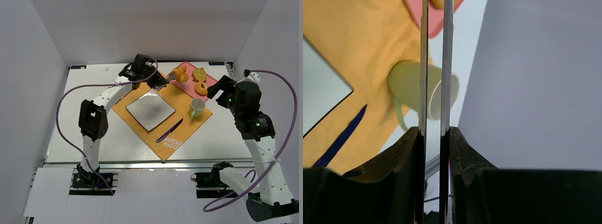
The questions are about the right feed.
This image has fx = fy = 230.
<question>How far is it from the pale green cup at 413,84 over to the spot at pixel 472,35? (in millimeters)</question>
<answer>284 mm</answer>
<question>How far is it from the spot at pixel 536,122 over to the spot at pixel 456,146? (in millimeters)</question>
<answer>581 mm</answer>
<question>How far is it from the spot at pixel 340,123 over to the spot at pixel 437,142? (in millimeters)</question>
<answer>336 mm</answer>
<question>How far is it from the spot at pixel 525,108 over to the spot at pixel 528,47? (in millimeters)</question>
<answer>165 mm</answer>
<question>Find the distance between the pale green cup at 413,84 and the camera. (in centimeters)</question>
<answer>34.2 cm</answer>
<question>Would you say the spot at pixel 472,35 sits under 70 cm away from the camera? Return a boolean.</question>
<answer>true</answer>
